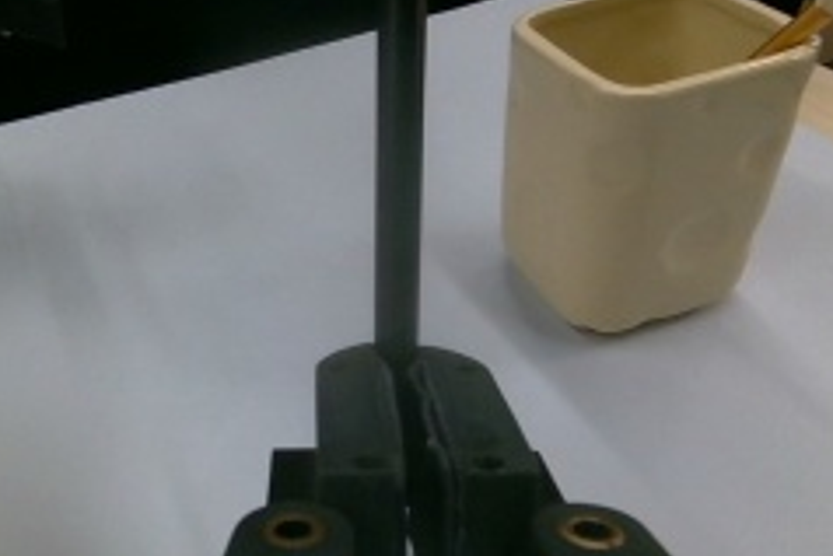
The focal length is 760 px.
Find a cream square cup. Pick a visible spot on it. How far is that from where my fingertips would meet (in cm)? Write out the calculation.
Where the fingertips would meet: pixel (388, 406), depth ~ 11.2 cm
Cream square cup: pixel (652, 120), depth ~ 24.1 cm
Forward = object depth - fingertip depth = 24.1 - 11.2 = 12.9 cm
Right of the fingertips ~ 9.4 cm
Down from the fingertips ~ -8.3 cm
Straight-line distance = sqrt(forward**2 + right**2 + down**2) = sqrt(12.9**2 + 9.4**2 + (-8.3)**2) = 18.0 cm
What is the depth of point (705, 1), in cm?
28.7
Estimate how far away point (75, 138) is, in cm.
50.3
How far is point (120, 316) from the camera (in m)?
0.363
